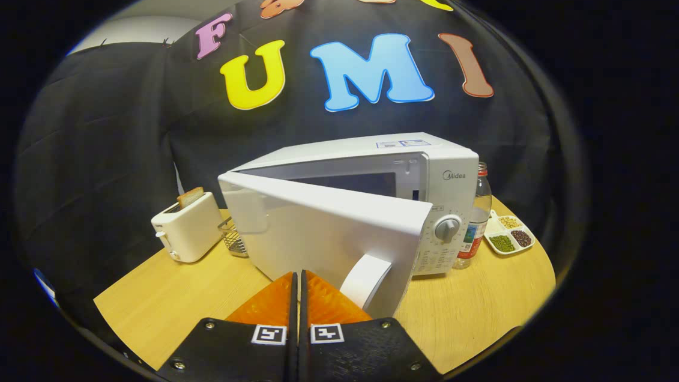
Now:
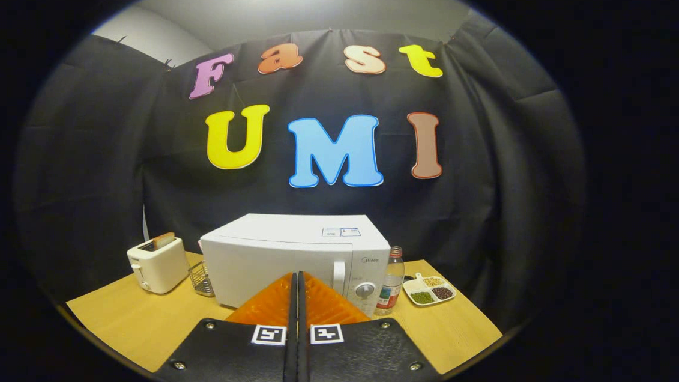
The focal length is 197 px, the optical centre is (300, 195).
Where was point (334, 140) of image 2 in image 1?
[365, 58]
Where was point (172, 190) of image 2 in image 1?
[200, 148]
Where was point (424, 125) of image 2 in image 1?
[458, 45]
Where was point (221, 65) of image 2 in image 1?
[221, 24]
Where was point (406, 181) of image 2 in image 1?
[459, 99]
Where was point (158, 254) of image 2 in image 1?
[182, 214]
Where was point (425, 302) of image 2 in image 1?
[506, 250]
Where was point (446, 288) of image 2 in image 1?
[524, 232]
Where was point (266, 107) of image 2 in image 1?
[281, 42]
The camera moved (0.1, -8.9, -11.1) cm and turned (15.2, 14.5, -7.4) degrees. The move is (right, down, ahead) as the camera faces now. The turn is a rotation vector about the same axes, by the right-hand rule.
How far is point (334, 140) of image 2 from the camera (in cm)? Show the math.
Match in image 1: (365, 58)
Lens distortion: too large to triangulate
Depth ≈ 69.6 cm
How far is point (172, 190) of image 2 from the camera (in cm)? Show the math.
Match in image 1: (200, 148)
Lens distortion: too large to triangulate
Depth ≈ 83.1 cm
